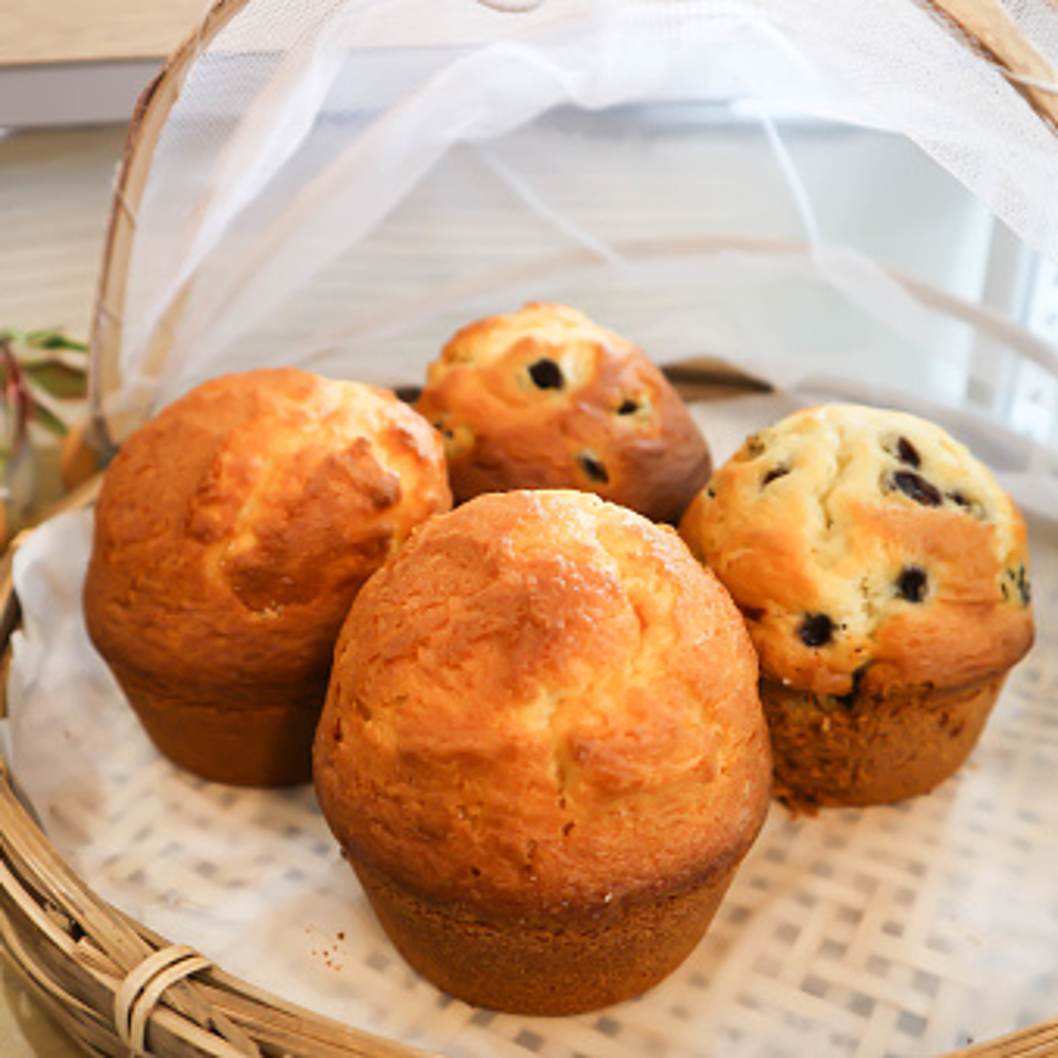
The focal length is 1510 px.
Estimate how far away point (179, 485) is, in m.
0.29
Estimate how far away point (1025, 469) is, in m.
0.37
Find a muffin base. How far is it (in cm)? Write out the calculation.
Location: (544, 947)
Opposite edges: (391, 940), (694, 947)
Size in the image = √((694 - 391)² + (947 - 940)²) = 303 px
Real size ≈ 5.0 cm
Distance from the camera = focal length · real size / size in the image = 1510 · 5.0 / 303 = 24.9 cm
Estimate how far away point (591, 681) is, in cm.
23.7
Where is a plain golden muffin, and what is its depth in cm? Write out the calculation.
Location: (541, 753)
Opposite edges: (541, 497), (547, 1009)
Size in the image = √((547 - 541)² + (1009 - 497)²) = 512 px
Real size ≈ 8.1 cm
Distance from the camera = focal length · real size / size in the image = 1510 · 8.1 / 512 = 23.9 cm
